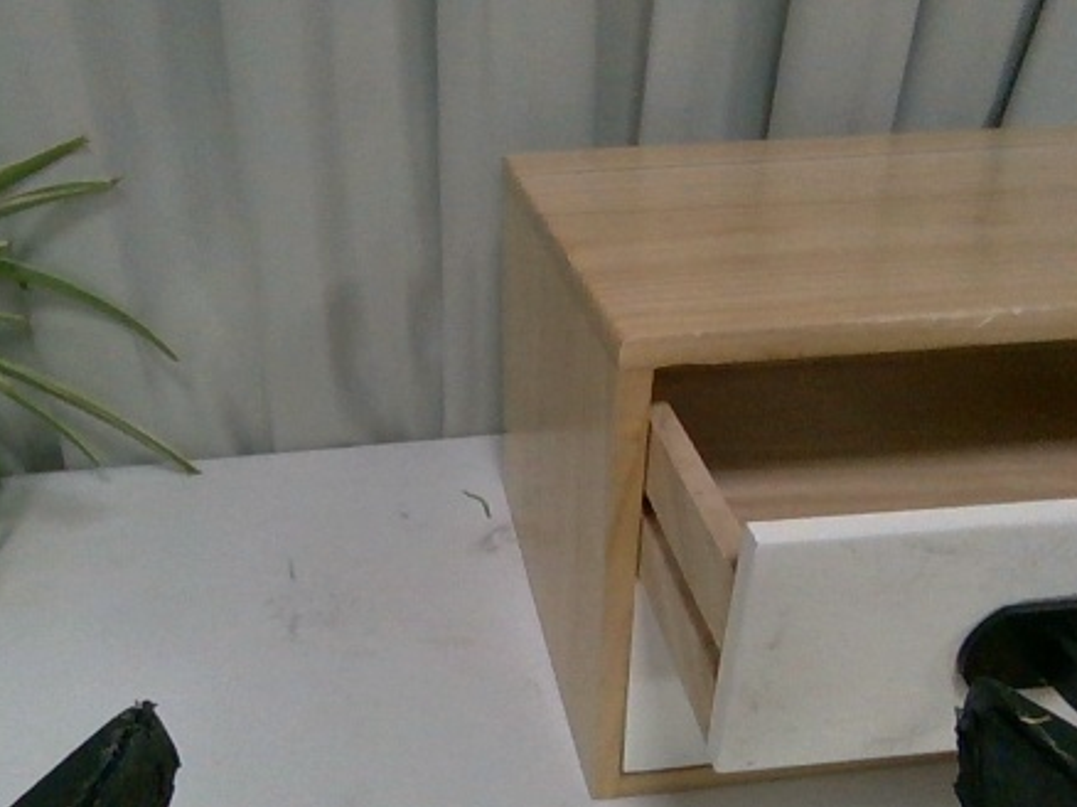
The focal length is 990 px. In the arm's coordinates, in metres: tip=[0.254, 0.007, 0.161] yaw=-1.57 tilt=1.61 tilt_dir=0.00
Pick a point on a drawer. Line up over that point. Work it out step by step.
Drawer: pixel (866, 631)
Where the gripper would land: below the picture
Gap right in the picture ≈ 0.098 m
Gap up in the picture ≈ 0.119 m
Picture right, in the arm's axes = (cos(yaw), sin(yaw)) = (cos(-1.57), sin(-1.57)) = (0.001, -1.000)
Picture up, in the arm's axes = (-sin(yaw), cos(yaw)) = (1.000, 0.001)
Move = gap right * picture right + gap up * picture up = 0.098 * (0.001, -1.000) + 0.119 * (1.000, 0.001) = (0.119, -0.098) m
Target = tip + move = (0.254, 0.007) + (0.119, -0.098) = (0.373, -0.091) m
Length of the move = sqrt(0.119^2 + (-0.098)^2) = 0.154 m
Lined up before the move (within 0.02 m)? 0.154 >= 0.02, so no
